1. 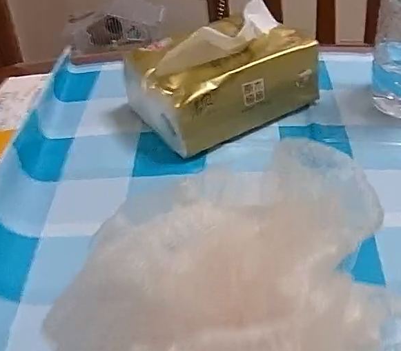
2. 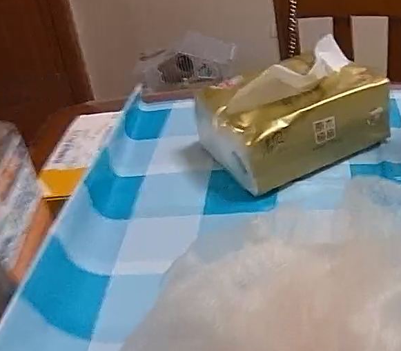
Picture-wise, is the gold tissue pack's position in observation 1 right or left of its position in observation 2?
left
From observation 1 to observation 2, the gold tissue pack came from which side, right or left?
left
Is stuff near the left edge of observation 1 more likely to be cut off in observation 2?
no
